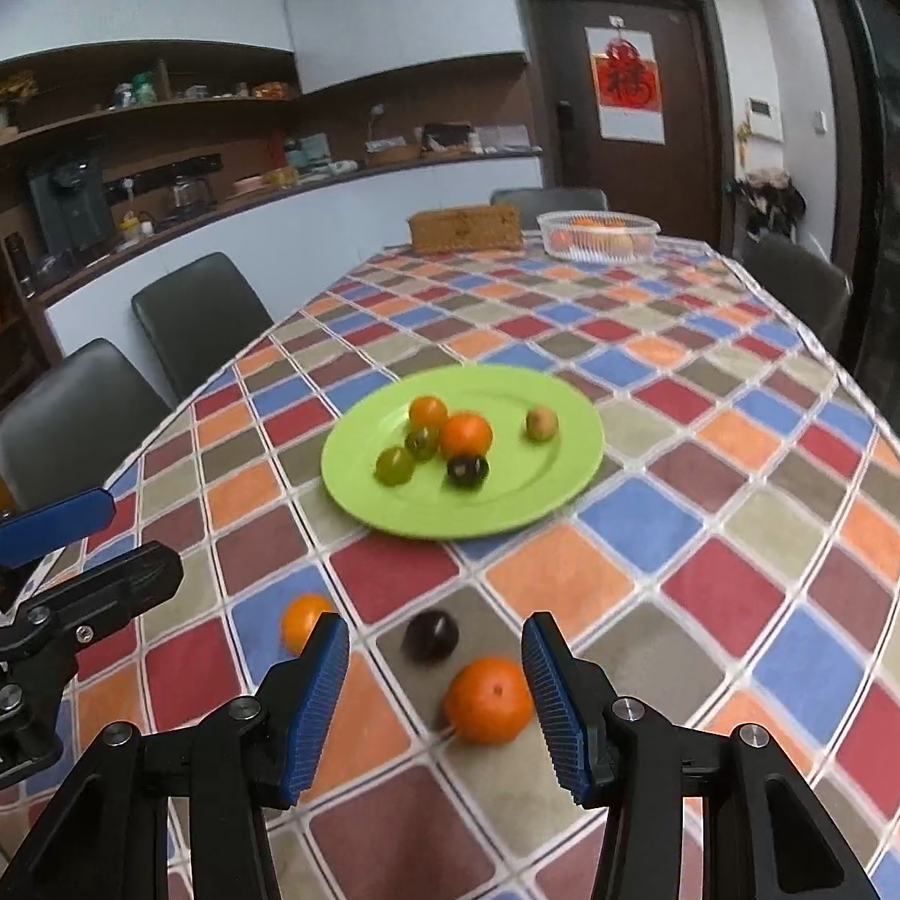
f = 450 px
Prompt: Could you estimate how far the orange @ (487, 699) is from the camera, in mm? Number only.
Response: 176

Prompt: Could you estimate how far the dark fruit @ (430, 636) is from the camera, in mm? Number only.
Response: 217

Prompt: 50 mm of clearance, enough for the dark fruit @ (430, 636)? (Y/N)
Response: Y

